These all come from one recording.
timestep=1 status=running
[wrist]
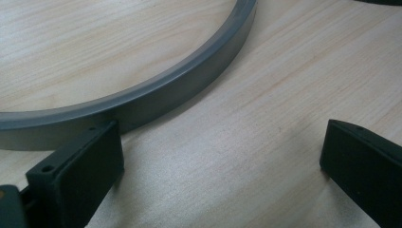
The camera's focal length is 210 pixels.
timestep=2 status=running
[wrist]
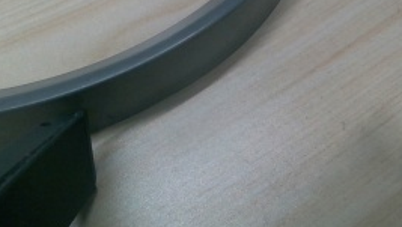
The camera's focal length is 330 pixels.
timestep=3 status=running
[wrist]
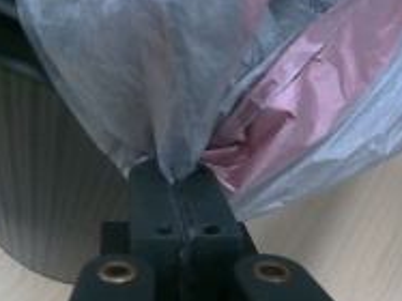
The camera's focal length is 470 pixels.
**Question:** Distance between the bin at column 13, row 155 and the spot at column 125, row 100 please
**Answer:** 10.2cm

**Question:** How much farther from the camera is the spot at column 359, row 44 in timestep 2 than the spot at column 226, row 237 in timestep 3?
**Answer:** 3.5cm

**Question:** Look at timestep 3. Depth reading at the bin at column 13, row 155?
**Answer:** 18.1cm

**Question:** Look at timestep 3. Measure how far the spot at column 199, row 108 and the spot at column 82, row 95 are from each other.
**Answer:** 2.7cm

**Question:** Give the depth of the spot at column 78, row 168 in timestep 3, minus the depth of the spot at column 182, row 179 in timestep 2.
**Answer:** 7.8cm

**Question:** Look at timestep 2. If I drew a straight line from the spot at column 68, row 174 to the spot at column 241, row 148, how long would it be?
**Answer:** 5.0cm

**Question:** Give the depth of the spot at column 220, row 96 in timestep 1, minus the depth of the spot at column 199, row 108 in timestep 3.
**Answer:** 2.1cm

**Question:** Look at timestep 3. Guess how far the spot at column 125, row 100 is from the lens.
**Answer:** 9.9cm

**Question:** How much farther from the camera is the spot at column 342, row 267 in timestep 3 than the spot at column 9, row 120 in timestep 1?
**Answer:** 34.1cm

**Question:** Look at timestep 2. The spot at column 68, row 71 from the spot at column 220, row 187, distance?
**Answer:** 6.7cm

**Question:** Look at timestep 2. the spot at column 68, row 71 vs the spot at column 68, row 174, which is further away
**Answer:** The spot at column 68, row 71

